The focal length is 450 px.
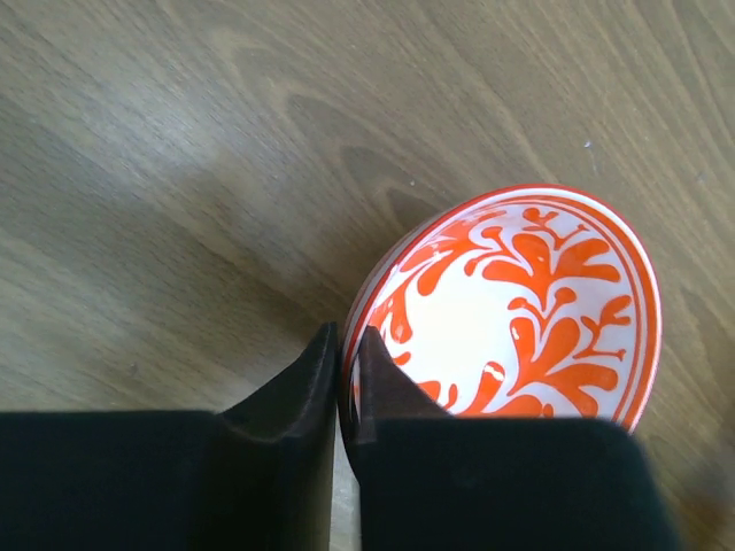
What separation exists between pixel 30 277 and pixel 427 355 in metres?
0.136

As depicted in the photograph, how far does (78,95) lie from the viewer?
13.4cm

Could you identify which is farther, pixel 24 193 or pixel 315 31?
pixel 315 31

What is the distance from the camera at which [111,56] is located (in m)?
0.136

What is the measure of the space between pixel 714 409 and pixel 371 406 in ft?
0.962

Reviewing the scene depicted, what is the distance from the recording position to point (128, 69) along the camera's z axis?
13.8 centimetres

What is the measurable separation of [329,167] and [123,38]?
7.4 centimetres

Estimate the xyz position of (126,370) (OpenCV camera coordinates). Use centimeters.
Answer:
(-8.3, 3.0, 15.1)

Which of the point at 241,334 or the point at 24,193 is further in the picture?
the point at 241,334

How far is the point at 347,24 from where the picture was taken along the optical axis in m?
0.159

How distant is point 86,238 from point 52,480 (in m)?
0.132

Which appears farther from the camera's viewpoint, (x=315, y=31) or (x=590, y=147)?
(x=590, y=147)

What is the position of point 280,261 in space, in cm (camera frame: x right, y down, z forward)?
(-3.3, -0.7, 16.4)

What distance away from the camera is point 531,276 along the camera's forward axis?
0.170m

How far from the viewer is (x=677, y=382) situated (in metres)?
0.258

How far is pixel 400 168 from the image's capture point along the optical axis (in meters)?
0.175

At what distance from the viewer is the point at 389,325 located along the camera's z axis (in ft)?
0.531
